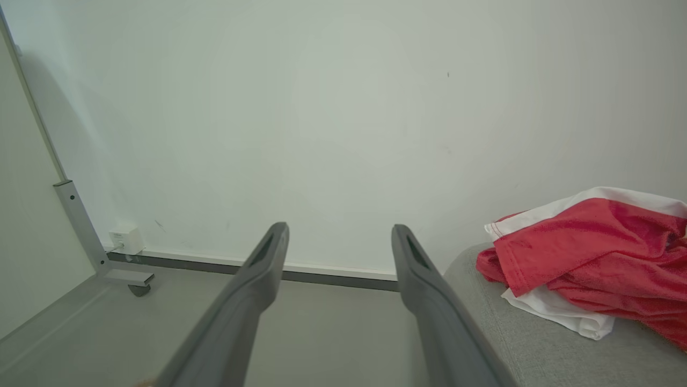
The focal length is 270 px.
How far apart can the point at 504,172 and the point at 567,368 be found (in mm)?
468

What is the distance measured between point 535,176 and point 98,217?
1.356 m

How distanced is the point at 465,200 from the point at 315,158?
15.17 inches

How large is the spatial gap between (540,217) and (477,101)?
0.340 m

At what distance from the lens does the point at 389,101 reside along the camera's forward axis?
583 mm

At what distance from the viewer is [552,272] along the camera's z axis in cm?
26.5

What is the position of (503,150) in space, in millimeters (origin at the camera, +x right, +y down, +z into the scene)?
(357, -140, 581)

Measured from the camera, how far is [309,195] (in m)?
0.722

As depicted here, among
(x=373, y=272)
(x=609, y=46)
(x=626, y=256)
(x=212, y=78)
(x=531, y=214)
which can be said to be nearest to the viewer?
(x=626, y=256)

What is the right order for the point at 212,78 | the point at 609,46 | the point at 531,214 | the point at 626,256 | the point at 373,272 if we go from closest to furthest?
1. the point at 626,256
2. the point at 531,214
3. the point at 609,46
4. the point at 212,78
5. the point at 373,272

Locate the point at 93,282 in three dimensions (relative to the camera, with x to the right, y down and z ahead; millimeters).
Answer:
(-775, 213, 790)

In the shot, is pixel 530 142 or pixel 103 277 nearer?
pixel 530 142

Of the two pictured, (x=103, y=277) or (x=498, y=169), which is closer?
(x=498, y=169)

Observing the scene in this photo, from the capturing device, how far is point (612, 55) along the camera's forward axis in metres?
0.466

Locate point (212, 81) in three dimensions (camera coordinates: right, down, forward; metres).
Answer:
(-0.318, -0.323, 0.637)

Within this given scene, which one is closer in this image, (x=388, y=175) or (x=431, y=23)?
(x=431, y=23)

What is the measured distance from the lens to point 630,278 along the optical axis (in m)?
0.218

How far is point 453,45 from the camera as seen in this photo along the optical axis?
1.692ft

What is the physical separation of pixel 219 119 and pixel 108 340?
25.84 inches

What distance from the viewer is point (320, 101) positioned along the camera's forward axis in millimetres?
611

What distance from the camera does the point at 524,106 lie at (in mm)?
535

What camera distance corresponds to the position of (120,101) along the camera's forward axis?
706mm

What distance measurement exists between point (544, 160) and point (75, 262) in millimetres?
1257
